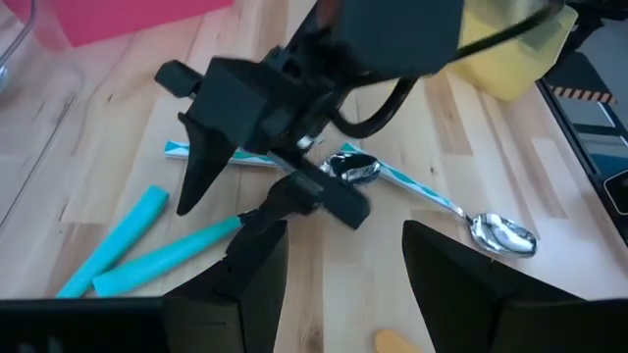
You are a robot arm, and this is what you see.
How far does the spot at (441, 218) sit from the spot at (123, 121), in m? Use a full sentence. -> Measured point to point, the spot at (123, 121) and the spot at (441, 218) are 0.325 metres apart.
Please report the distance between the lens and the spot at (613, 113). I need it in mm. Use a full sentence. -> From the viewpoint of this photo, the spot at (613, 113) is 1872 millimetres away.
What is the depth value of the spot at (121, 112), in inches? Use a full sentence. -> Measured from the camera, the spot at (121, 112) is 12.4 inches away.
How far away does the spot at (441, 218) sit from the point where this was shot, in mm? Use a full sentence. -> The spot at (441, 218) lies at roughly 308 millimetres from the camera.
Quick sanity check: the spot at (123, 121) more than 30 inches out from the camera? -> No
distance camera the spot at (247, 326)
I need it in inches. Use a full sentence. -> From where the picture was taken, the spot at (247, 326) is about 2.5 inches away.
